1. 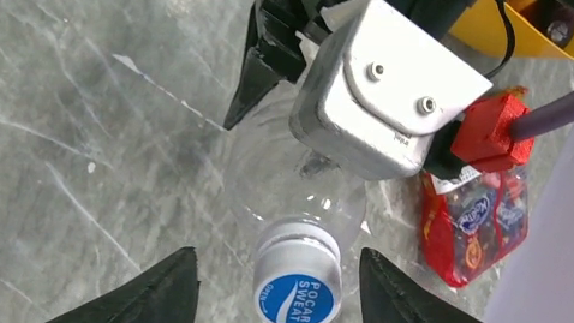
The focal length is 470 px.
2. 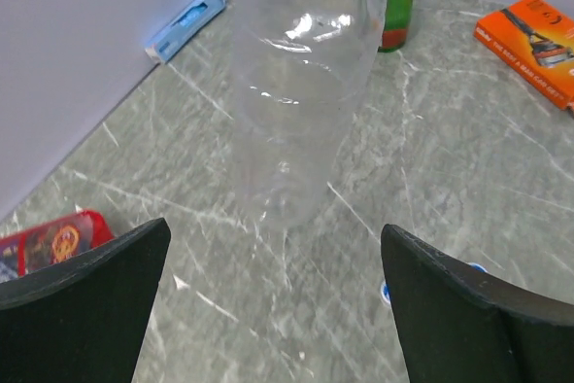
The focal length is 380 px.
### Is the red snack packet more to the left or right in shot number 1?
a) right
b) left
a

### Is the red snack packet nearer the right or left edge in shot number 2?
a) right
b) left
b

